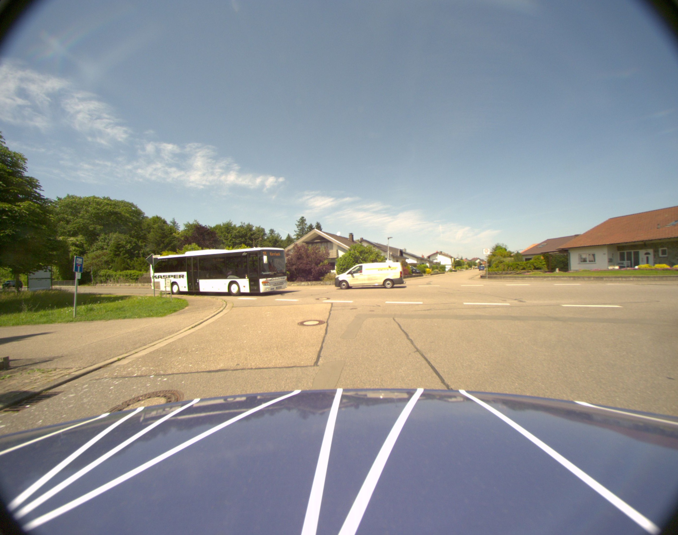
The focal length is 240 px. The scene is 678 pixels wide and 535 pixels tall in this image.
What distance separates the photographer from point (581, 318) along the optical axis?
6.73 metres

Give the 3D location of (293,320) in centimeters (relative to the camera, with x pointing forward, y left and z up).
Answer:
(791, 154, -168)

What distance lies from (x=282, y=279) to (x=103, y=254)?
45394 mm

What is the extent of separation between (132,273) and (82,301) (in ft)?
87.1

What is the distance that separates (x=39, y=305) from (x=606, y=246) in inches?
2013

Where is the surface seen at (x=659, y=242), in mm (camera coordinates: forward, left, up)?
(25157, -33672, 2969)

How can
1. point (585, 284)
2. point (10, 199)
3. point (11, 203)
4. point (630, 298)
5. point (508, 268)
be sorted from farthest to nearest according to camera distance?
point (508, 268)
point (585, 284)
point (10, 199)
point (11, 203)
point (630, 298)

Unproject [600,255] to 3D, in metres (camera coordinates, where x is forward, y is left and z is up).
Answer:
(29.66, -32.39, 1.89)

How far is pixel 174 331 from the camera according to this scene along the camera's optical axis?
699 cm

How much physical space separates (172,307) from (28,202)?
1027cm

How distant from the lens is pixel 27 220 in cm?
1173

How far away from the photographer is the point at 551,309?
26.8 ft

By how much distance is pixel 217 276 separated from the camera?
1648 centimetres

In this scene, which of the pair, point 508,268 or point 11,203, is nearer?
point 11,203

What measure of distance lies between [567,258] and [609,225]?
253 inches

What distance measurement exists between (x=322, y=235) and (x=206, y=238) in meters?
33.2

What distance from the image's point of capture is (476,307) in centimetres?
895

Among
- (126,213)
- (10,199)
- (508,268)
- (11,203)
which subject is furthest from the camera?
(126,213)

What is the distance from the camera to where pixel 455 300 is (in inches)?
417

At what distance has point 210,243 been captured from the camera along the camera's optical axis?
52.6 m

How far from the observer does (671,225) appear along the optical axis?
24.7m

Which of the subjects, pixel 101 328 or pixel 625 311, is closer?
pixel 625 311

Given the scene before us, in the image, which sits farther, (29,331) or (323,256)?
(323,256)
